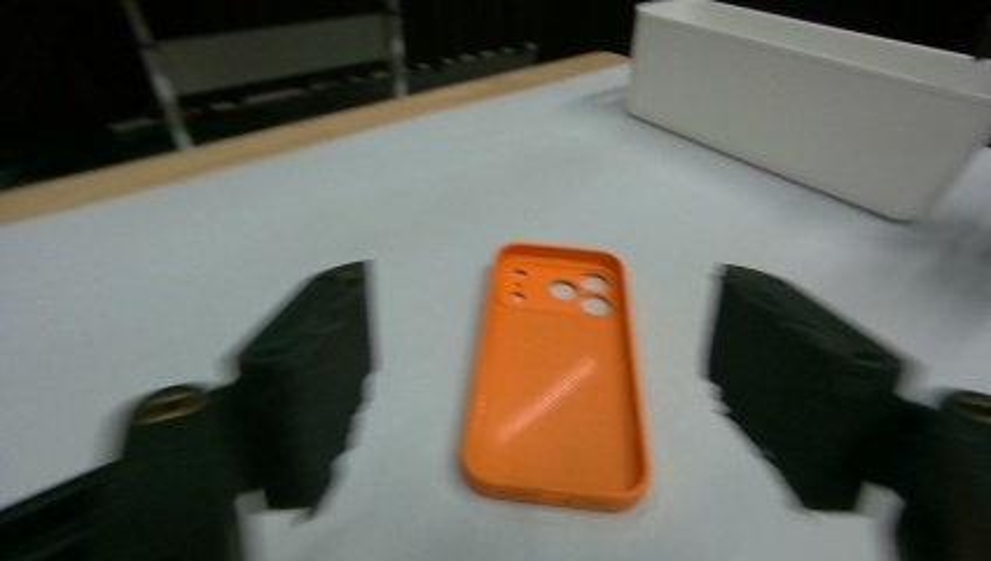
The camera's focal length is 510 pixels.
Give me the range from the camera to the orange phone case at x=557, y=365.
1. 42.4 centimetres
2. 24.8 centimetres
2
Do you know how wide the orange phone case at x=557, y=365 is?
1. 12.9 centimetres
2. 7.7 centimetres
2
